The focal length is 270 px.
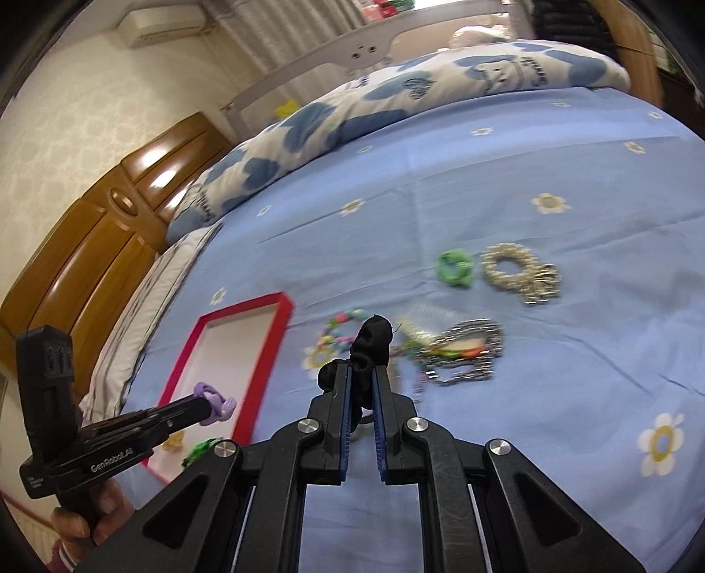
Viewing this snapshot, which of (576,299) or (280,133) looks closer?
(576,299)

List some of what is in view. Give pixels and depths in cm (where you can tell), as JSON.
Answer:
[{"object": "black scrunchie", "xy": [375, 342], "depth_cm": 14.1}, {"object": "chain bracelet", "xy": [467, 348]}]

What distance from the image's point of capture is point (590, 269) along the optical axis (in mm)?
191

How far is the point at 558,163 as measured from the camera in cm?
29.8

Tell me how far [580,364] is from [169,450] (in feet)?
1.597

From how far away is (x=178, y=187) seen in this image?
3.555 ft

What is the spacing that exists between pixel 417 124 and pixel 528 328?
0.674 m

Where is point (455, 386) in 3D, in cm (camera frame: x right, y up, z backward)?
(7.6, -6.6, -19.7)

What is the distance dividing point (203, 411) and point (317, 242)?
33.2 cm

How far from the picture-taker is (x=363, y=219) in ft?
1.384

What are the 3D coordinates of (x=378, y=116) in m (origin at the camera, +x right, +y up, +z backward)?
(0.058, 0.553, -0.669)

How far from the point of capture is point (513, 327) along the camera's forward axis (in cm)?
20.4

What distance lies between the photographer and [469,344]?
209mm

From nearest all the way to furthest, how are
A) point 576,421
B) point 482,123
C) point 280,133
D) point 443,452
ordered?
point 443,452, point 576,421, point 482,123, point 280,133

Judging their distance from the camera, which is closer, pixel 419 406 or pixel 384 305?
pixel 419 406

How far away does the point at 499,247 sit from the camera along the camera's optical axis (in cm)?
25.3

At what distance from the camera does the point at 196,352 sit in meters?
0.406

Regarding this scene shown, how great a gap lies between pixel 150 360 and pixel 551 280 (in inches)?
29.59
